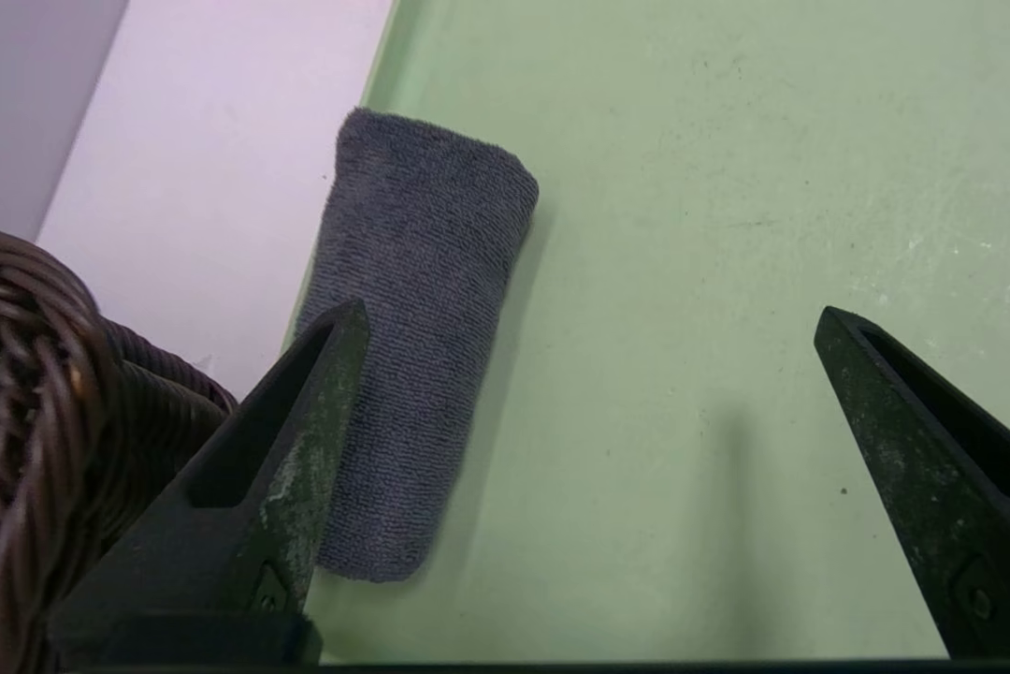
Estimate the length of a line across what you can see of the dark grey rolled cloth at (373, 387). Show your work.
Actual size ≈ 12.0 cm
Edge pixels: (322, 564), (448, 130)
Size in pixels = √((448 - 322)² + (564 - 130)²) = 452 px
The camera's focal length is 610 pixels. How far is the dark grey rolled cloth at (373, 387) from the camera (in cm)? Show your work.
Distance from the camera = focal length × actual size / size in pixels = 610 × 12.0 / 452 = 16.2 cm
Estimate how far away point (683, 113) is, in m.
0.19
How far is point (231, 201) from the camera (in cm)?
24.6
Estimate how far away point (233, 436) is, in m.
0.08
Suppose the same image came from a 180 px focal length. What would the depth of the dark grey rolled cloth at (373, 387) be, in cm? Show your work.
Distance from the camera = focal length × actual size / size in pixels = 180 × 12.0 / 452 = 4.8 cm
